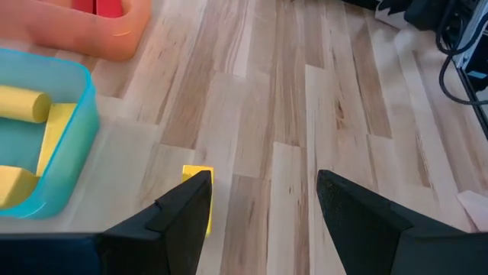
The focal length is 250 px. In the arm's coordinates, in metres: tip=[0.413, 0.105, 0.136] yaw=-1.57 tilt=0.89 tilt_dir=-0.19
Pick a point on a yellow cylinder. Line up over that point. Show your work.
Yellow cylinder: at (24, 103)
Going straight down, the gripper lands at: (223, 234)
Error right in the picture ≈ -0.188 m
Error up in the picture ≈ 0.100 m
Picture right, in the arm's axes = (cos(yaw), sin(yaw)) = (cos(-1.57), sin(-1.57)) = (0.001, -1.000)
Picture up, in the arm's axes = (-sin(yaw), cos(yaw)) = (1.000, 0.001)
Move = error right * picture right + error up * picture up = -0.188 * (0.001, -1.000) + 0.100 * (1.000, 0.001) = (0.100, 0.188) m
New position = tip + move = (0.413, 0.105) + (0.100, 0.188) = (0.513, 0.293) m
Distance to move = sqrt(0.100^2 + 0.188^2) = 0.213 m
Already lined up (within 0.02 m)? 0.213 >= 0.02, so no
